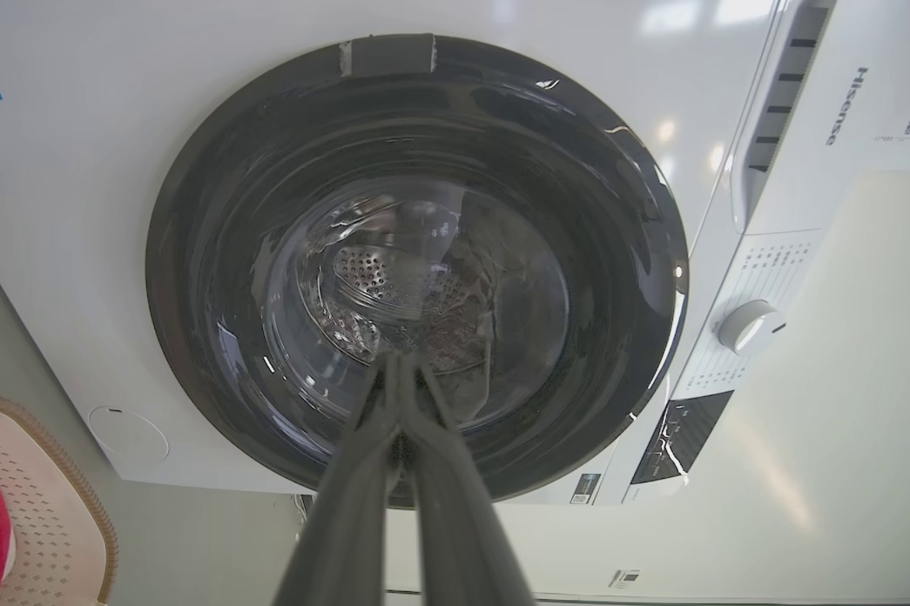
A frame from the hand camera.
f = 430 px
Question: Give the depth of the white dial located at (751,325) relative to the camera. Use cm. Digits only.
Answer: 34.9

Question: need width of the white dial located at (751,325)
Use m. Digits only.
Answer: 0.048

